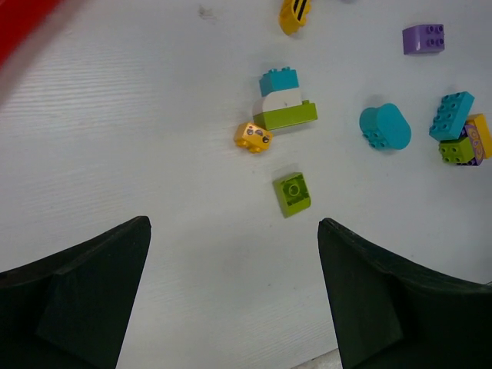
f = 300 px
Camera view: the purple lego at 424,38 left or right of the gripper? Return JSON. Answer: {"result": "right"}
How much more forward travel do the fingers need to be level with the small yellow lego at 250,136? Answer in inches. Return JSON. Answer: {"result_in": 6.2}
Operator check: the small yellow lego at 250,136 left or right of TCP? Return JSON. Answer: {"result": "right"}
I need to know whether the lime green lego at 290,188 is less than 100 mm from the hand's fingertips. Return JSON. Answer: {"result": false}
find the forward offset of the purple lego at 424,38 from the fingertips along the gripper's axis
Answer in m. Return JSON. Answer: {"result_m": 0.317}
